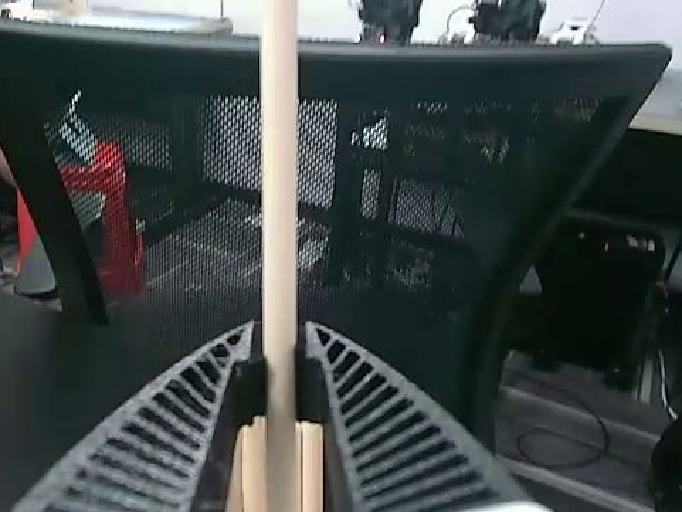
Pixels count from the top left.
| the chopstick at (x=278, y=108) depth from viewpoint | 4.7 inches |
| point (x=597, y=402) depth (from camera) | 62.2 inches |
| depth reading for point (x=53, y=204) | 17.8 inches |
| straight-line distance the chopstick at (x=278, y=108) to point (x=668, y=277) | 69.1 inches |
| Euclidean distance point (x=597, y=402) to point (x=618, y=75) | 52.8 inches |
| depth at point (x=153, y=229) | 18.3 inches |
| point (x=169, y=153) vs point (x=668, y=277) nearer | Point (x=169, y=153) |
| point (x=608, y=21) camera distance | 68.3 inches |
